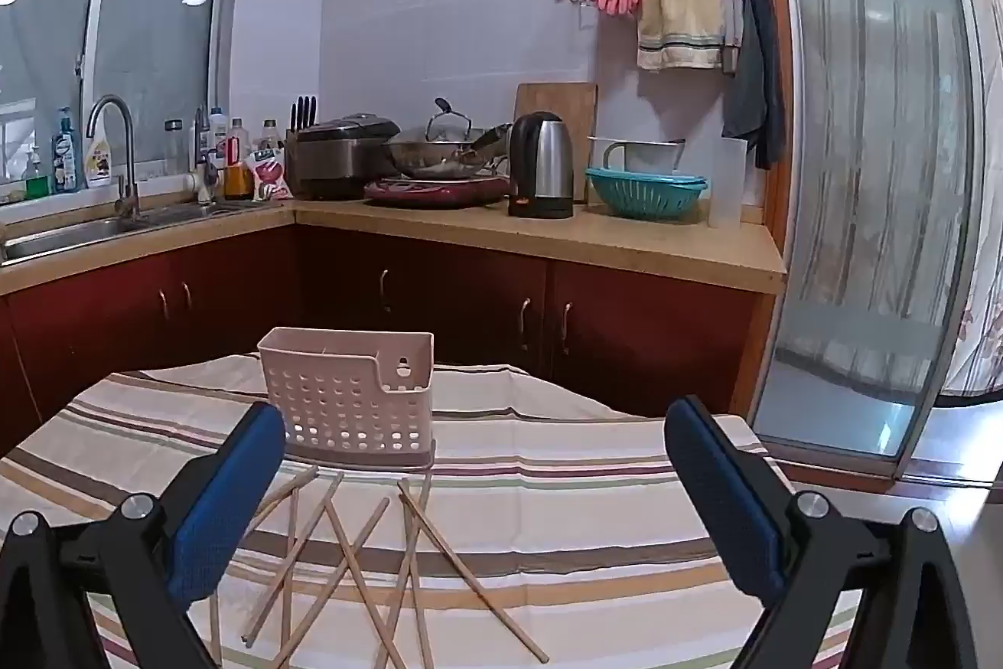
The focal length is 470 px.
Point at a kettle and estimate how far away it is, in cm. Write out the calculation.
Pixel: (540, 146)
Endpoints: (509, 165), (572, 165)
Size in pixels = 572 - 509 = 63 px
Actual size ≈ 13.9 cm
Distance from the camera = focal length · actual size / size in pixels = 470 · 13.9 / 63 = 103.7 cm
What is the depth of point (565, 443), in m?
0.545
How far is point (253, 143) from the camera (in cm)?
143.0
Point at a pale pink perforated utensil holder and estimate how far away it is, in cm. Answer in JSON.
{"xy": [353, 395], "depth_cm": 46.4}
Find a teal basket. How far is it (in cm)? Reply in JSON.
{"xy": [633, 195], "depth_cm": 101.6}
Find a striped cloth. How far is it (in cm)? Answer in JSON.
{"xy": [557, 495], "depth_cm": 45.5}
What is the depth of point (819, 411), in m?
1.316
